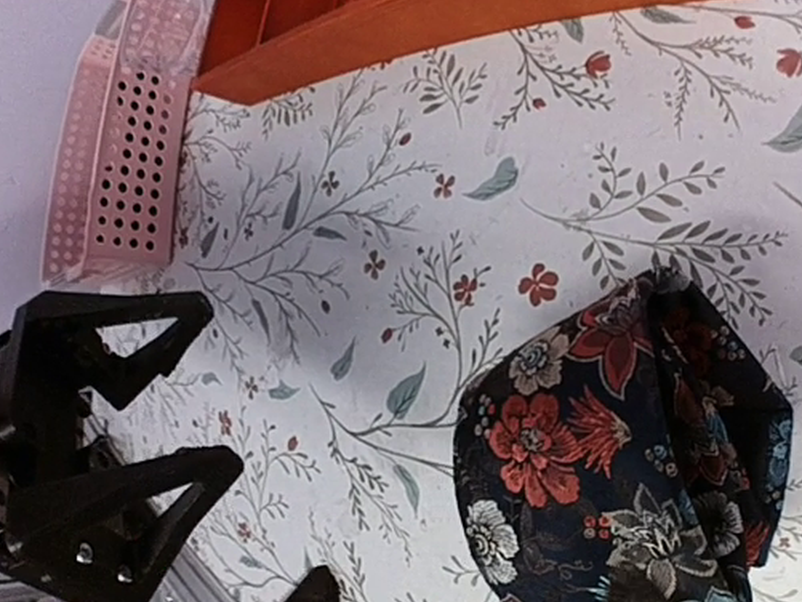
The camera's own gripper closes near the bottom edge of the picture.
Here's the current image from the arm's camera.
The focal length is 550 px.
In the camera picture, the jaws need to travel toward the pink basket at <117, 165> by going up.
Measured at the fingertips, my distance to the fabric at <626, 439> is 5.3 centimeters.
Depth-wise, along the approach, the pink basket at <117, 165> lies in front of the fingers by 32.7 centimeters.
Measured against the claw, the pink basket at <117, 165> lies left.
